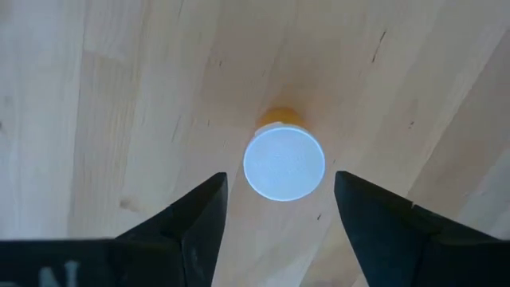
<question>teleop check: sideways distance from claw to the orange medicine bottle at (284, 163)? (in cm) Reply in plain English.</question>
<answer>Roughly 0.7 cm right for the orange medicine bottle at (284, 163).</answer>
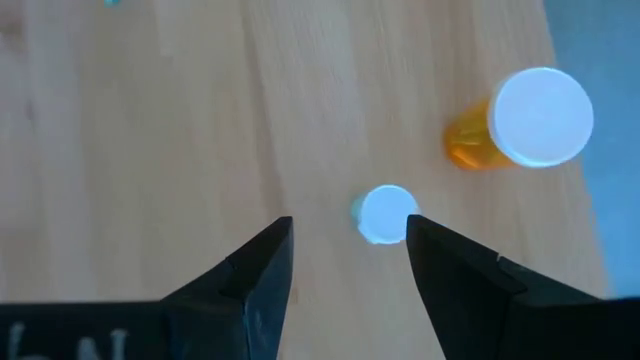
<question>teleop check: sideways distance from claw to the small green bottle at (382, 214)? (in cm) Reply in plain English.</question>
<answer>Roughly 1.8 cm right for the small green bottle at (382, 214).</answer>
